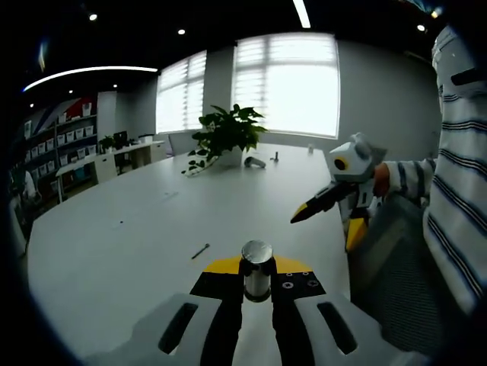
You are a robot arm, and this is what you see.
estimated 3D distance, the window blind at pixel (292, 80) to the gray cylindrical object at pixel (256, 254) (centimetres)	264.3
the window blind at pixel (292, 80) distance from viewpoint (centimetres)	205.1
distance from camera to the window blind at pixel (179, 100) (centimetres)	299.5
